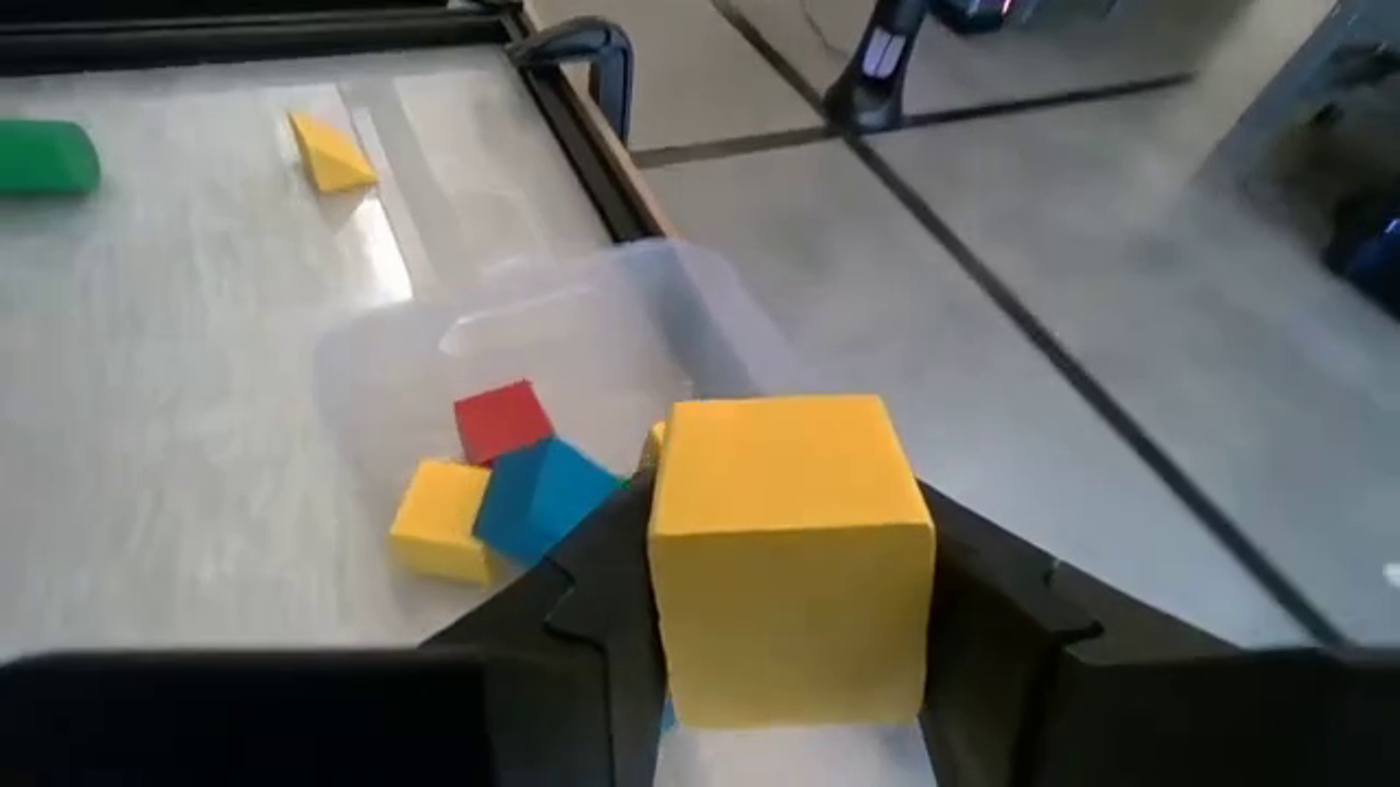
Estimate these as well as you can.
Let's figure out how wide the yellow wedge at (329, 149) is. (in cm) About 2.6 centimeters, judging by the image.
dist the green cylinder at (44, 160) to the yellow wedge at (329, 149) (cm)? Straight line: 11.8 centimeters.
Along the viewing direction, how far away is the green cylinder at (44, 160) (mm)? I'd say 321 millimeters.
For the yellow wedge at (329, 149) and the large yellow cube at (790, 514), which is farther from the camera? The yellow wedge is deeper.
